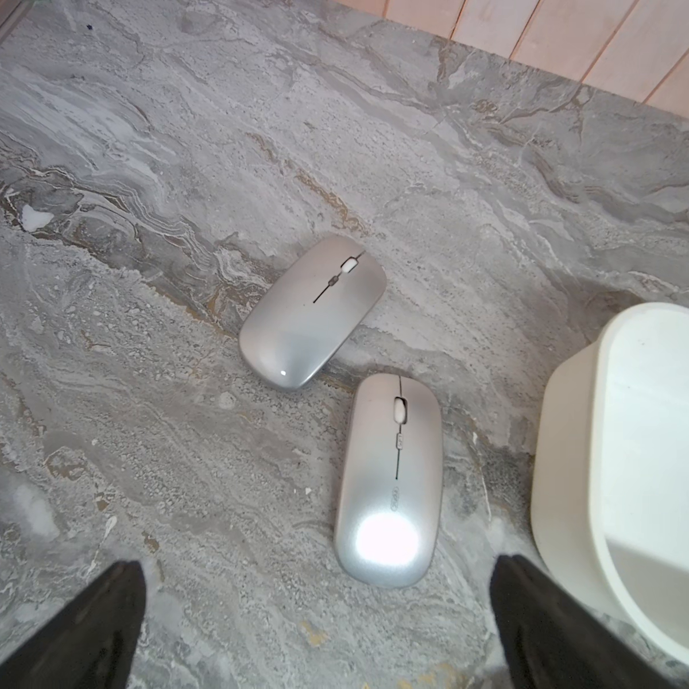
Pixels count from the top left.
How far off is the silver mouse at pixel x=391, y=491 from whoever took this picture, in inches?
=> 8.0 inches
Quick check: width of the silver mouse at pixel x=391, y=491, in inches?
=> 2.1 inches
